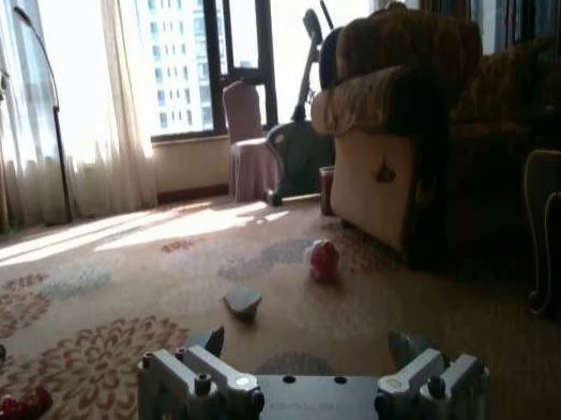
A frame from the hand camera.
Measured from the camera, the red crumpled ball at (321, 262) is 150.7 cm away.
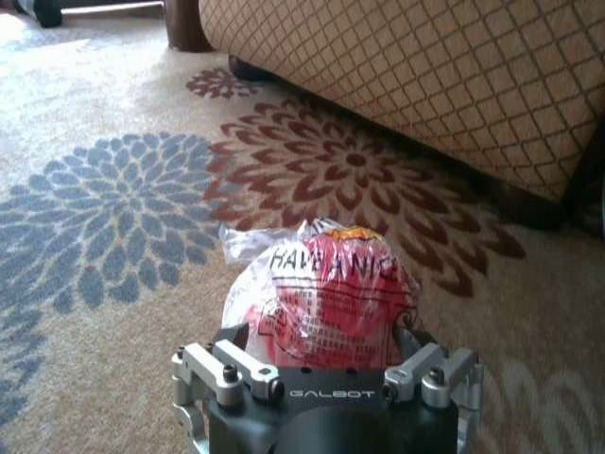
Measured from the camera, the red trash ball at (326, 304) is 21.1 cm away.
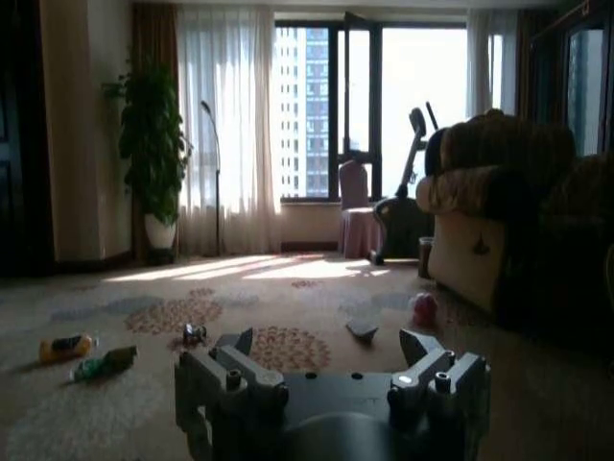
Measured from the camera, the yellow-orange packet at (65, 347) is 141.0 cm away.
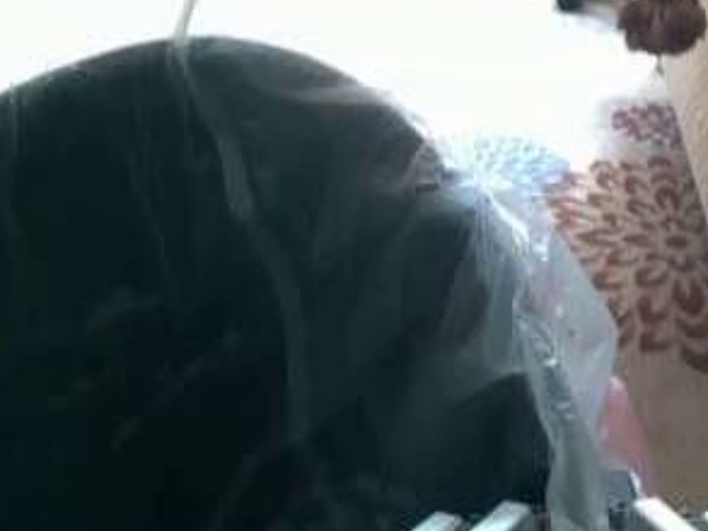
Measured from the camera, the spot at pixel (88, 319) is 24.5 cm away.
